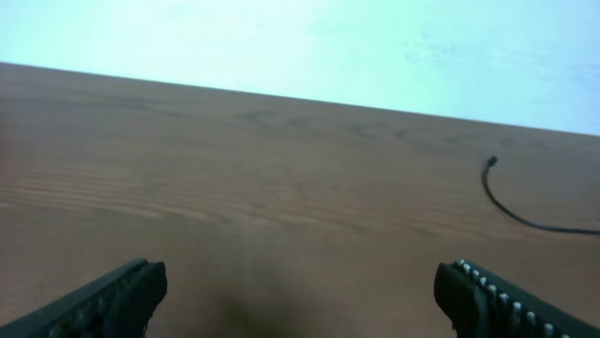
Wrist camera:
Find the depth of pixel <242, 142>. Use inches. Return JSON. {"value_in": 18.9}
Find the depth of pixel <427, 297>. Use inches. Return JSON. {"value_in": 12.5}
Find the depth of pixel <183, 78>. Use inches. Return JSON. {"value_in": 23.1}
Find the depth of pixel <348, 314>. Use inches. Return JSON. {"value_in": 11.4}
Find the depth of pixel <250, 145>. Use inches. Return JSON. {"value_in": 18.8}
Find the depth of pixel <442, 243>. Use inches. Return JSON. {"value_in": 14.9}
